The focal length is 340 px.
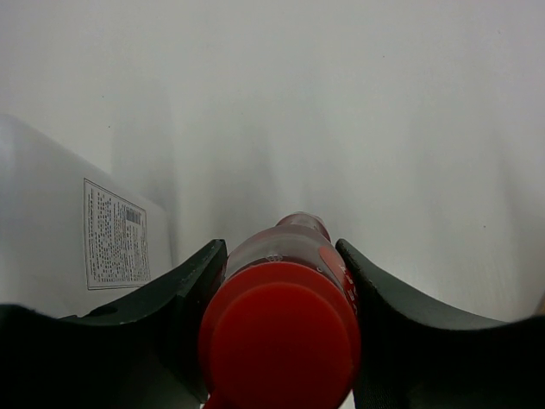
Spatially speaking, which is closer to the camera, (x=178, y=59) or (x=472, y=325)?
(x=472, y=325)

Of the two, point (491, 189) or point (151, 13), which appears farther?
point (151, 13)

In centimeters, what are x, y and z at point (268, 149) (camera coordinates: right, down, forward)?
(-0.3, -4.4, 27.4)

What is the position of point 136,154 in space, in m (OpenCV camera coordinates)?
(-0.110, -0.041, 0.273)

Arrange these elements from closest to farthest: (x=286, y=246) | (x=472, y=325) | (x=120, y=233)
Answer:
(x=472, y=325), (x=286, y=246), (x=120, y=233)

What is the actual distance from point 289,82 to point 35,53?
0.735ft

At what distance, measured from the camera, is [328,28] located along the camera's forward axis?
11.81 inches

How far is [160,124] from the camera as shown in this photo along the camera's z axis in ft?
0.915

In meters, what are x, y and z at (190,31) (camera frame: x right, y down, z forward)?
(-0.073, -0.154, 0.299)

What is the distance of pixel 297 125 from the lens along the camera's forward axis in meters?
0.279

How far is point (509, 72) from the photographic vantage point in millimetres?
290

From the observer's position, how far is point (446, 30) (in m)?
0.299

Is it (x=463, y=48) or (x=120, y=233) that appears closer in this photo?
(x=120, y=233)

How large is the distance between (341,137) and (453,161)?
9.3 cm

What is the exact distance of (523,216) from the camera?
0.858 feet

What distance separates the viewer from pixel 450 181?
26.8cm

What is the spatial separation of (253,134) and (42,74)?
0.191m

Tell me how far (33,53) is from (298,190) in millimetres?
262

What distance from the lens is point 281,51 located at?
0.295 m

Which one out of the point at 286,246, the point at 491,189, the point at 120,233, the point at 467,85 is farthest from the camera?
the point at 467,85

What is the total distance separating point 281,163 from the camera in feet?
0.890

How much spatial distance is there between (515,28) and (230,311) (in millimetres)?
373
